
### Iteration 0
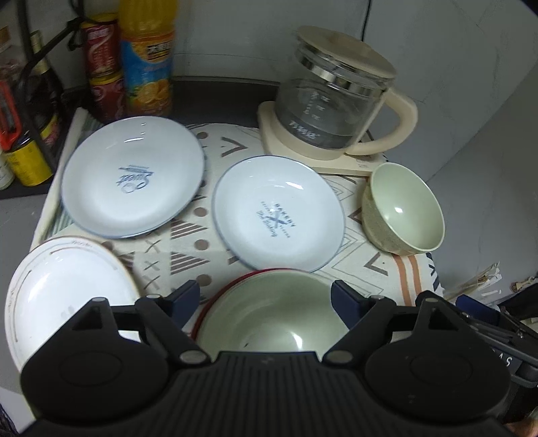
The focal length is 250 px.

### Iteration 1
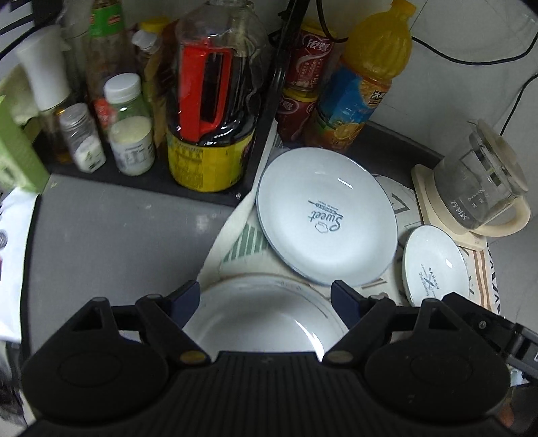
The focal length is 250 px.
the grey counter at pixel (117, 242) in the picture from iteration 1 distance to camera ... 26.8 cm
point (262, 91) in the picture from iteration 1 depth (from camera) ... 21.0 cm
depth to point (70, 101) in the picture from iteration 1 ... 21.6 cm
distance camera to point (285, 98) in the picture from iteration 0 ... 33.3 cm
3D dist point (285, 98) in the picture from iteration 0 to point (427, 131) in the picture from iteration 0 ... 58.2 cm
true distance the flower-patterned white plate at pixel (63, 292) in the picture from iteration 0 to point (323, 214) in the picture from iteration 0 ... 36.1 cm
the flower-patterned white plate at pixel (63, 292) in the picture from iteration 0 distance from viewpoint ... 21.8 cm
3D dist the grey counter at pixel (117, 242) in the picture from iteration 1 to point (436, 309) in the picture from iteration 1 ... 31.4 cm
